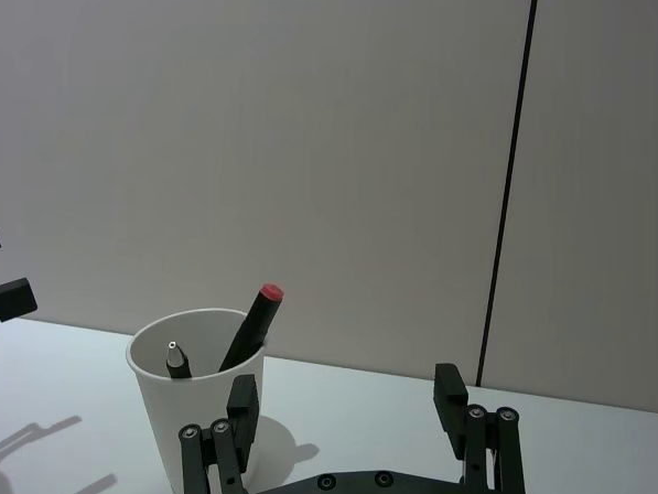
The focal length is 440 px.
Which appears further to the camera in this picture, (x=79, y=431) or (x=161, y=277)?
(x=161, y=277)

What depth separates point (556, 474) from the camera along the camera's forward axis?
319mm

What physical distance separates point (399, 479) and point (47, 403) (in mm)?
398

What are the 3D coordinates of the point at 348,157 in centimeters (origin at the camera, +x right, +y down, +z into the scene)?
(1.7, -7.7, 37.5)

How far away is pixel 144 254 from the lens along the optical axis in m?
0.46

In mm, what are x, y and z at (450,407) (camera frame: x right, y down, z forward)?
(41, 54, 144)

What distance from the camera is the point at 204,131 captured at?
0.40m

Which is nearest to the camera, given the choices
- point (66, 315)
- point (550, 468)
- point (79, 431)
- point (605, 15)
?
point (605, 15)

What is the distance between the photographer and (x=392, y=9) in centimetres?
33.1

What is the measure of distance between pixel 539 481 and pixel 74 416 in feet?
1.25

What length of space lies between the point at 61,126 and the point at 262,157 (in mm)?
215

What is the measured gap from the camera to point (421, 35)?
0.33 meters

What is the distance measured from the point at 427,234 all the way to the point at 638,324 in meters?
0.19

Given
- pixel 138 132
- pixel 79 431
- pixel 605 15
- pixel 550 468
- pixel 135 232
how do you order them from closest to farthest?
pixel 605 15 < pixel 550 468 < pixel 79 431 < pixel 138 132 < pixel 135 232

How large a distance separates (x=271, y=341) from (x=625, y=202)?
1.128 feet

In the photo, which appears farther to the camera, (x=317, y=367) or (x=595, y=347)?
(x=317, y=367)

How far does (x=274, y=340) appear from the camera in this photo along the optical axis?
0.46 m

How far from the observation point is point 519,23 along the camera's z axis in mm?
313

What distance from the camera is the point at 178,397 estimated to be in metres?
0.24

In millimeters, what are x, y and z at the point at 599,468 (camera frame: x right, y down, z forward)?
(208, 170, 325)

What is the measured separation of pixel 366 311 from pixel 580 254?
19.1 centimetres

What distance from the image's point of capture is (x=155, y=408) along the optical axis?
25.6 cm

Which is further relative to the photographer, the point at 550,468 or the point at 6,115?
the point at 6,115
